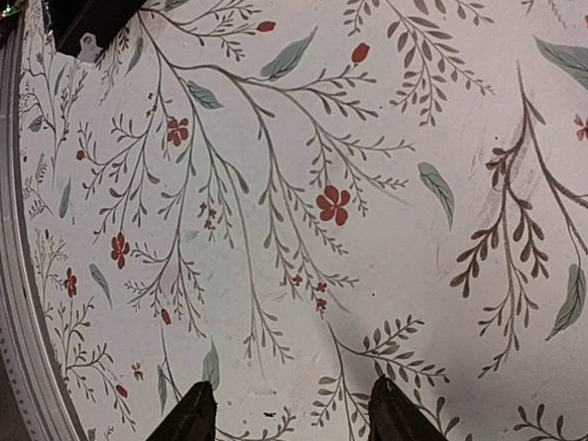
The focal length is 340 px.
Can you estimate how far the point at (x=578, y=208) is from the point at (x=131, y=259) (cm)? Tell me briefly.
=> The point at (x=131, y=259) and the point at (x=578, y=208) sit about 20 cm from each other.
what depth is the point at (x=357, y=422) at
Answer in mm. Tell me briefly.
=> In this image, the depth of the point at (x=357, y=422) is roughly 120 mm.
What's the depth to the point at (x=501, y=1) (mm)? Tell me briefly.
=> From where the picture was taken, the point at (x=501, y=1) is about 102 mm away.
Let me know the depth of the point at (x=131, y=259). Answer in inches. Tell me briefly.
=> The range from the camera to the point at (x=131, y=259) is 7 in.
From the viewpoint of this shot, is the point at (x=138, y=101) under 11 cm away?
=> no
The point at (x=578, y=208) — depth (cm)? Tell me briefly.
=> The camera is separated from the point at (x=578, y=208) by 9 cm.
